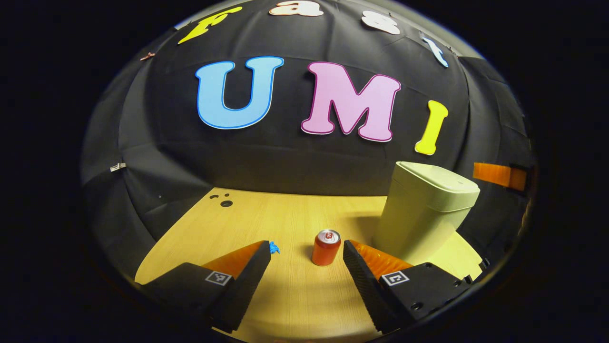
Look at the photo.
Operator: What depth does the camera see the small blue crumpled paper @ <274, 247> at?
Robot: The small blue crumpled paper @ <274, 247> sits 38.3 centimeters from the camera.
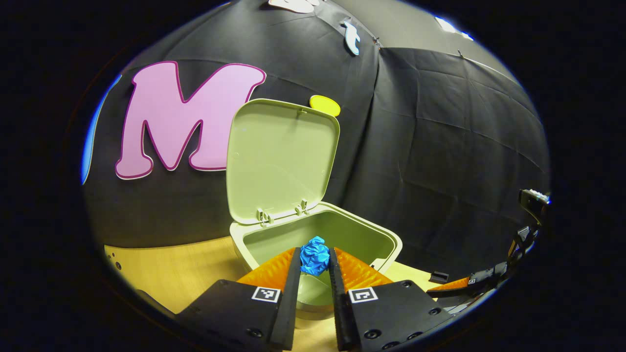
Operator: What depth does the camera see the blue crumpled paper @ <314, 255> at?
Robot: The blue crumpled paper @ <314, 255> sits 12.5 centimeters from the camera.
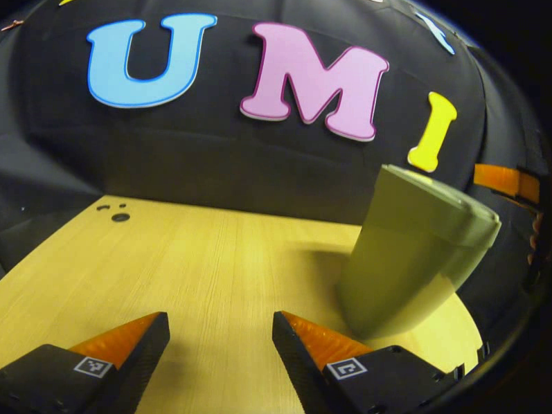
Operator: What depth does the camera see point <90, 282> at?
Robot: Point <90, 282> sits 27.9 centimeters from the camera.
